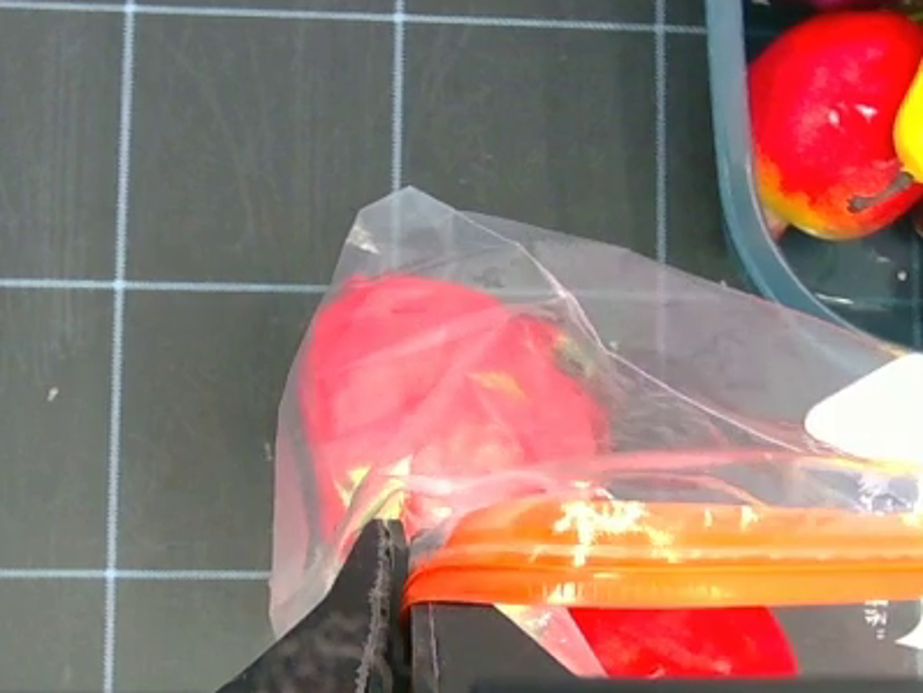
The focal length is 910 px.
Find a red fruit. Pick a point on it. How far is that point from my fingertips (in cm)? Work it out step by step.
Where the fingertips would meet: at (408, 550), depth ≈ 14.9 cm
Red fruit: at (833, 98), depth ≈ 28.8 cm
Ahead = object depth - fingertip depth = 28.8 - 14.9 = 13.9 cm
Right of the fingertips ≈ 13.2 cm
Down from the fingertips ≈ -12.7 cm
Total distance = sqrt(ahead^2 + right^2 + down^2) = sqrt(13.9^2 + 13.2^2 + (-12.7)^2) = 23.0 cm
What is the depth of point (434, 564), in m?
0.12
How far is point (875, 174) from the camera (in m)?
0.29
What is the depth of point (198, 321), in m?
0.34
